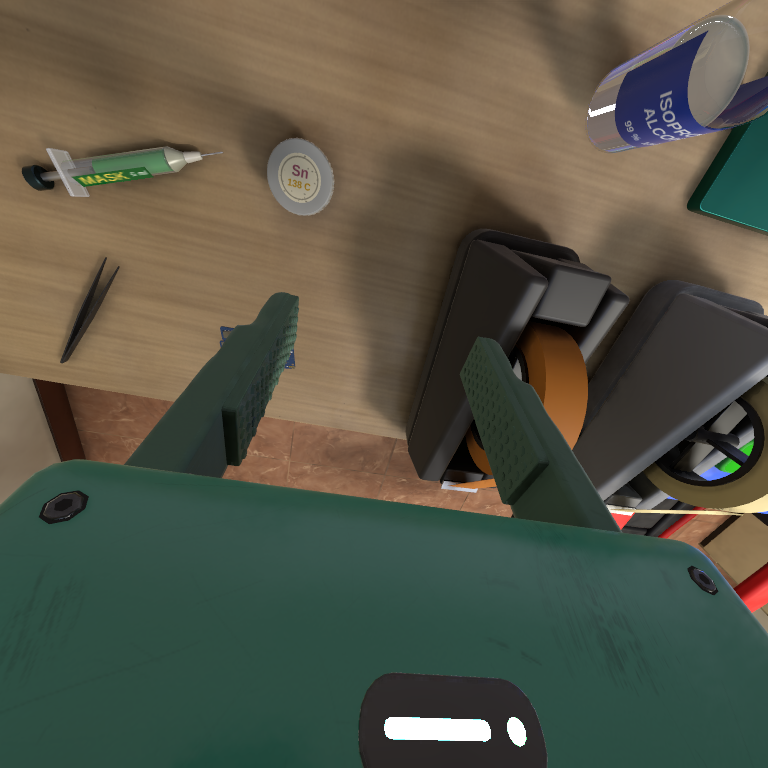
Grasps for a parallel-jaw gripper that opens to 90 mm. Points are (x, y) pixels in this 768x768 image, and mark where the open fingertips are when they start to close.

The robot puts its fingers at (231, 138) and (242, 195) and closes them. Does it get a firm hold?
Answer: No

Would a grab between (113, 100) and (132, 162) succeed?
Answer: No

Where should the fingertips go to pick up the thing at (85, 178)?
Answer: [[131, 131], [159, 197]]

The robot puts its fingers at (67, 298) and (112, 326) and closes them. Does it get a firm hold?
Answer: Yes

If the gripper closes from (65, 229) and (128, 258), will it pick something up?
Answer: No

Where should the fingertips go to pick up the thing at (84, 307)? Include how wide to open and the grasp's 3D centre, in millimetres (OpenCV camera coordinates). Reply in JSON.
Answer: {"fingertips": [[69, 303], [107, 327]], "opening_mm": 31, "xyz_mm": [-252, -58, 267]}

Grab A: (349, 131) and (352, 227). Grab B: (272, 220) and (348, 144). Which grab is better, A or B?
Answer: B

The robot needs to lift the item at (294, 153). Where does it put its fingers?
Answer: [[298, 229], [316, 126]]

